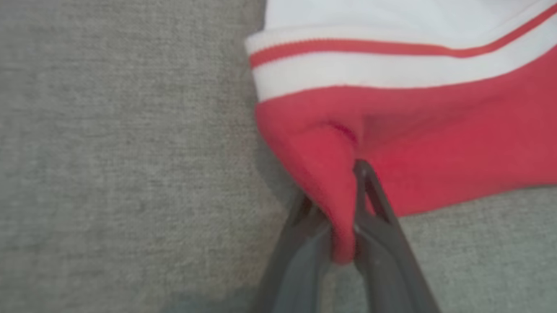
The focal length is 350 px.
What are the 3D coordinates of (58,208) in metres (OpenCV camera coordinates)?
(-0.050, 0.012, 0.091)

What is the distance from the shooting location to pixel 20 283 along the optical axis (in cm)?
8.6

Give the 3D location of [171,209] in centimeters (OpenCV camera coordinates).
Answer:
(-2.6, 1.3, 9.5)

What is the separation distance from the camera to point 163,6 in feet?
0.368

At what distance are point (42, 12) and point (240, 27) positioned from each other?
52 mm

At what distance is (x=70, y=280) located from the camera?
0.088 metres

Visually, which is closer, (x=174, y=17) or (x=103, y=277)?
(x=103, y=277)

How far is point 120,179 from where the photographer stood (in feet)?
0.313

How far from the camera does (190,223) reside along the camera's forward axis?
95mm

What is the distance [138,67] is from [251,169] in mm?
42

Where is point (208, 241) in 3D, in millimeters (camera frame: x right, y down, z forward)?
(-17, 22, 95)

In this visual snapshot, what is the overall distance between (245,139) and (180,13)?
0.044 meters

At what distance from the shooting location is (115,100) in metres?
0.101

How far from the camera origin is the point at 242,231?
9.7 cm

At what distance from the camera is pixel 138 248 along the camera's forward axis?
3.62 inches

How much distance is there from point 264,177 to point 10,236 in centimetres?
5.7

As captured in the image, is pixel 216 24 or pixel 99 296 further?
pixel 216 24

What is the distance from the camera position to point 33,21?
0.104m
